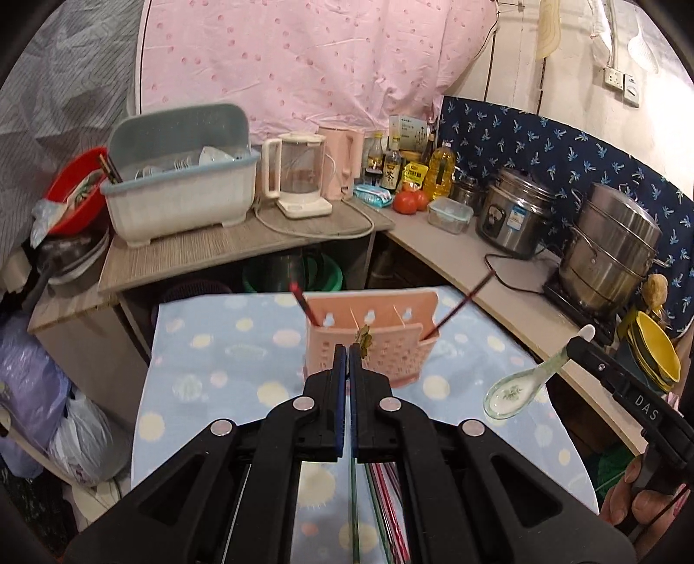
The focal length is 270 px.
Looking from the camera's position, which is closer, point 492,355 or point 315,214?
point 492,355

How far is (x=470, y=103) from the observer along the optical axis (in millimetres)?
932

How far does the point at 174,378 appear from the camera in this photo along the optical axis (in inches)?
13.41

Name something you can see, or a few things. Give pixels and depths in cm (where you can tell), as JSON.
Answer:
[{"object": "rice cooker", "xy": [516, 213], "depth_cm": 69.8}, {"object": "white ceramic soup spoon", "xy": [516, 391], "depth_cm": 19.9}, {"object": "counter", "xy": [456, 252], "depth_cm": 73.9}, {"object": "pink perforated utensil holder", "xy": [369, 339]}, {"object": "dish rack", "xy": [182, 191], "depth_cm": 48.7}, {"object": "blue dotted cloth", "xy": [208, 360], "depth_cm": 38.5}]

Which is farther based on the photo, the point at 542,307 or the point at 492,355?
the point at 542,307

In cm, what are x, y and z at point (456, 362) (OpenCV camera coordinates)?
(20.1, 15.0, 45.1)

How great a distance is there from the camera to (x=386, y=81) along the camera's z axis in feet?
2.900

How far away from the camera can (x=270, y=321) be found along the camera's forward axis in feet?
1.576

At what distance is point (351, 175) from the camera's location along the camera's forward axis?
0.779 meters

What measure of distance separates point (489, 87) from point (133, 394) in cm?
192.9

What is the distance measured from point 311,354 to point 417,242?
534mm

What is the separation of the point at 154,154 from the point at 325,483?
0.864 meters

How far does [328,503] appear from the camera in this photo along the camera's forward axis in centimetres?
24.0

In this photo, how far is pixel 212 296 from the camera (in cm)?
51.0

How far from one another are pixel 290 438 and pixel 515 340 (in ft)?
2.012

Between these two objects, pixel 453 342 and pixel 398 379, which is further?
pixel 453 342

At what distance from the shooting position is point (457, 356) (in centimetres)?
46.3

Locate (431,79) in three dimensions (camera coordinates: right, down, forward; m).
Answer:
(0.378, -0.912, 0.908)
